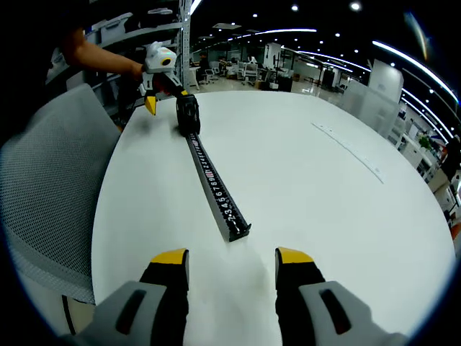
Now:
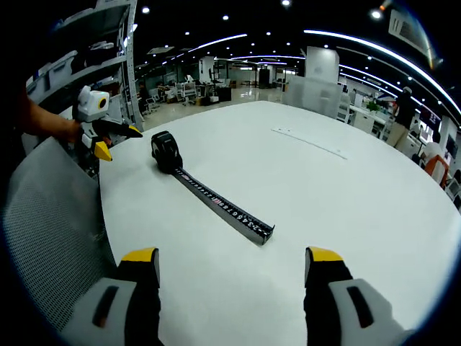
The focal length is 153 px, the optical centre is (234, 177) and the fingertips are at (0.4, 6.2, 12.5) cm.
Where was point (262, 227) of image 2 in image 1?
[238, 220]
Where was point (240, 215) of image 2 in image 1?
[224, 197]
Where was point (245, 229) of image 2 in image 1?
[219, 216]
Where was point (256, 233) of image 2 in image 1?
[227, 226]
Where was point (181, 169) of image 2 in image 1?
[195, 135]
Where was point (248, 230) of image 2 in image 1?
[221, 218]
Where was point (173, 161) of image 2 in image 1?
[190, 125]
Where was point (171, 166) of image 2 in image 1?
[186, 129]
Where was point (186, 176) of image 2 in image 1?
[197, 142]
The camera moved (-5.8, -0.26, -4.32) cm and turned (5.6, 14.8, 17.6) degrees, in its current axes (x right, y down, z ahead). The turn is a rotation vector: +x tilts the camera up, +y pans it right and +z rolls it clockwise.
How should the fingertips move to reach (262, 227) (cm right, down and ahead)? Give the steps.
In image 1: (238, 220)
Lens distortion: small
With the camera's turn undone = (238, 220) rotated by (-5.6, -14.8, -17.6) degrees = (214, 240)
Disparity in x = 214 − 262 = -48 px
Pixels from centre = 214 − 234 = -20 px
Depth = (focal length × move right − pixels from centre × move ahead) / disparity = (153 × (-5.8) − (-20) × (-4.32)) / (-48) = (-887.4 − 86.4) / (-48) = -973.8 / (-48) = 20.3 cm
Right of the camera ≈ 3.9 cm
Down from the camera ≈ 6.9 cm
Offset = (right, down, depth) − fingertips = (3.9, 6.9, 20.3) − (0.4, 6.2, 12.5) = (3.5, 0.7, 7.8) cm
Between the fingers? no
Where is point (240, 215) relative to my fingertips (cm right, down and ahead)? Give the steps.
In image 1: (224, 197)
Lens distortion: small
With the camera's turn undone = (224, 197) rotated by (-5.6, -14.8, -17.6) degrees = (192, 222)
Disparity in x = 192 − 240 = -48 px
Pixels from centre = 192 − 234 = -42 px
Depth = (focal length × move right − pixels from centre × move ahead) / disparity = (153 × (-5.8) − (-42) × (-4.32)) / (-48) = (-887.4 − 181.44) / (-48) = -1068.84 / (-48) = 22.3 cm
Right of the camera = (x − centre x) × depth / focal length = (240 − 234) × 22.3 / 153 = 0.9 cm
Down from the camera = (y − centre y) × depth / focal length = (215 − 177) × 22.3 / 153 = 5.5 cm
Offset = (right, down, depth) − fingertips = (0.9, 5.5, 22.3) − (0.4, 6.2, 12.5) = (0.5, -0.7, 9.8) cm
Between the fingers? no
